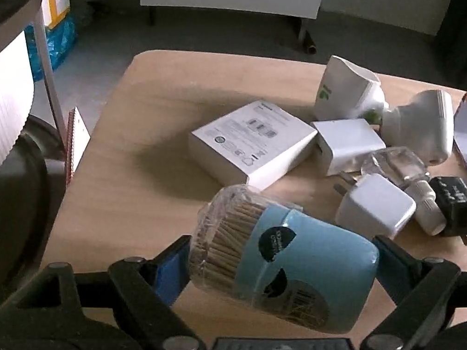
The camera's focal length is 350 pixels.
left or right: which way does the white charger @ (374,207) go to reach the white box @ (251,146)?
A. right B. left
B
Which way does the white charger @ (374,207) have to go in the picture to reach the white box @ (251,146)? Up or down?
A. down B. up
B
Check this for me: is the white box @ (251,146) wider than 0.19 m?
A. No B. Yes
A
